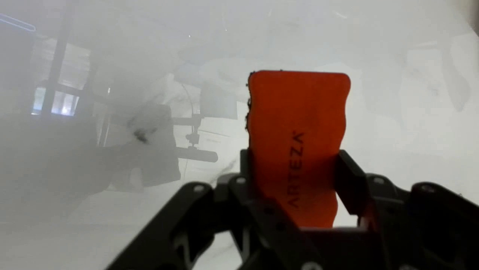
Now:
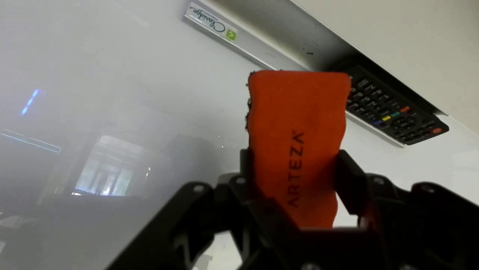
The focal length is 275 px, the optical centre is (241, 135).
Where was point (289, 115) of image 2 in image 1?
moved
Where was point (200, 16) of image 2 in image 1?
out of view
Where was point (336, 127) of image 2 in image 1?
moved
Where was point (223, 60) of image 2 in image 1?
out of view
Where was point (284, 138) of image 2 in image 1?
moved
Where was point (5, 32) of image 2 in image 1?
out of view
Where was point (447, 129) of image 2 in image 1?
out of view
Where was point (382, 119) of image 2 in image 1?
out of view
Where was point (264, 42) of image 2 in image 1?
out of view
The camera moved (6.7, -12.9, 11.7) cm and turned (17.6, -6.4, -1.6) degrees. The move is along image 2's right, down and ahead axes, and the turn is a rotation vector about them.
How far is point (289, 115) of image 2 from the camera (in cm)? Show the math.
Same point in image 1: it moved, so can't triangulate
Depth ≈ 14.3 cm
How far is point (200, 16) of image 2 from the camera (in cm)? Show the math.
Same point in image 1: out of view, so can't triangulate
Depth ≈ 25.1 cm
